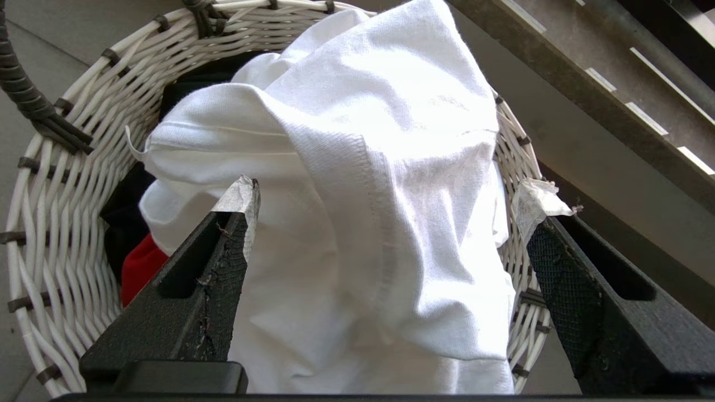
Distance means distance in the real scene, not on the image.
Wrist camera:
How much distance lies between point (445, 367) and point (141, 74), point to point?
271 mm
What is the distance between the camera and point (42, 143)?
218 mm
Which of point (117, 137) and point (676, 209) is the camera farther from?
Point (676, 209)
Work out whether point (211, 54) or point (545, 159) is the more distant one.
Point (545, 159)
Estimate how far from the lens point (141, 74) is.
250 mm
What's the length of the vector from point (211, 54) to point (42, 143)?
125 mm
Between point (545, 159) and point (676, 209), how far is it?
228 mm
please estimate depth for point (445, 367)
199 mm
